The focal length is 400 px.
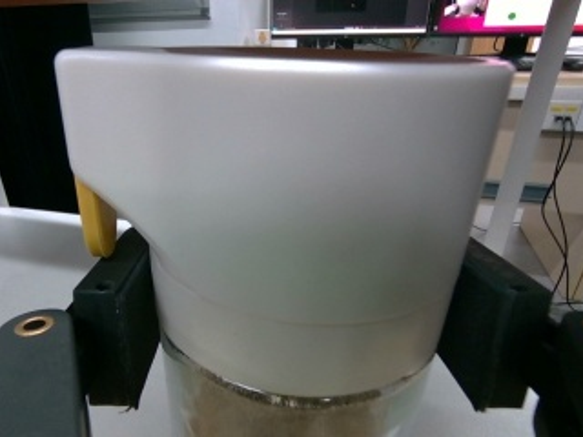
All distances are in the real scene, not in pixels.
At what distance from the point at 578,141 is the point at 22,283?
140.2 centimetres

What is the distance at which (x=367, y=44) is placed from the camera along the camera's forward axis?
154.5 cm

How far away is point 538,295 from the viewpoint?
70 millimetres

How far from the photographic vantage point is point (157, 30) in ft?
4.336

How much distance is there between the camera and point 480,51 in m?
1.510

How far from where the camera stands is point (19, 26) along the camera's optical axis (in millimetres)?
1166

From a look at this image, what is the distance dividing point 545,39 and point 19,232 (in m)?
0.390

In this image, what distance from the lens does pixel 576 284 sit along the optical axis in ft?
4.624

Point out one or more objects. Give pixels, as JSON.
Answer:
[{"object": "jar", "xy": [283, 199]}]

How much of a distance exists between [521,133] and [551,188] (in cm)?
119.3

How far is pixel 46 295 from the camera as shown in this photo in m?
0.227

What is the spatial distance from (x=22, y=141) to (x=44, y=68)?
0.244m

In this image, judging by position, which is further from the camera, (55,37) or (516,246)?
(516,246)

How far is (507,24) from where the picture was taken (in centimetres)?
138.2

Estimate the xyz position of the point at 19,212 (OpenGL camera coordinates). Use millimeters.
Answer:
(-247, 6, -336)

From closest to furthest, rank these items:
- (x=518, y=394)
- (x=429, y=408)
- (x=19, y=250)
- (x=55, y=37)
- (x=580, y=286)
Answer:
(x=518, y=394) → (x=429, y=408) → (x=19, y=250) → (x=55, y=37) → (x=580, y=286)

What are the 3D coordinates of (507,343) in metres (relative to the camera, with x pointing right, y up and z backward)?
(0.037, -0.022, -0.072)

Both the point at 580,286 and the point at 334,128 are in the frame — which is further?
the point at 580,286
